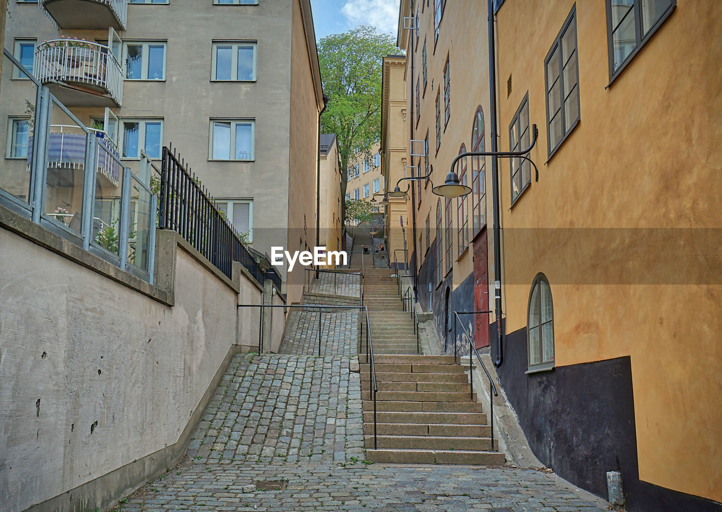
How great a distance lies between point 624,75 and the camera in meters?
6.30

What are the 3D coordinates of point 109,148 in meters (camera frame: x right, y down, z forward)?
(-2.67, -1.15, 7.39)

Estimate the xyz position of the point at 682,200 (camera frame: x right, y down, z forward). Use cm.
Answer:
(238, -41, 515)

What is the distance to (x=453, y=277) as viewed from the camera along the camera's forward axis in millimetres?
16141

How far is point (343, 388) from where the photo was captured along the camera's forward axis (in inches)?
443

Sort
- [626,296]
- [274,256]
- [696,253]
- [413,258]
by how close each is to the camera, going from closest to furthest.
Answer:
1. [696,253]
2. [626,296]
3. [274,256]
4. [413,258]

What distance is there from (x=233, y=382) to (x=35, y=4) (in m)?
15.7

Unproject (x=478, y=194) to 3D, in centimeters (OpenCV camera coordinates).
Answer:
(229, -120, 1350)

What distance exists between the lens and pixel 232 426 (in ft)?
32.5

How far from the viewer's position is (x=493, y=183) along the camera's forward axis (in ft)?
38.2

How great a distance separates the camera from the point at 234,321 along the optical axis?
12781 millimetres

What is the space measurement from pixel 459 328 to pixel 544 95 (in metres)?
6.96

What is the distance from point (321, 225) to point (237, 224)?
52.5 feet

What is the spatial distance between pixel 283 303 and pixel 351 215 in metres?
36.9

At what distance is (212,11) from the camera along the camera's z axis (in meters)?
21.3

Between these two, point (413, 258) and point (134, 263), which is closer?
point (134, 263)

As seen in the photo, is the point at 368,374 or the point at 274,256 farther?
the point at 274,256

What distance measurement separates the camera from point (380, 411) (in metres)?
10.4

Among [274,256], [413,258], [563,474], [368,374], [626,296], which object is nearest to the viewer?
[626,296]

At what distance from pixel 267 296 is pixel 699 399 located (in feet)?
40.9

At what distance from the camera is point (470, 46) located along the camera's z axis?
14.1 meters

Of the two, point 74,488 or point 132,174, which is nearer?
point 74,488

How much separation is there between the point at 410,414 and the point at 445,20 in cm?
1193
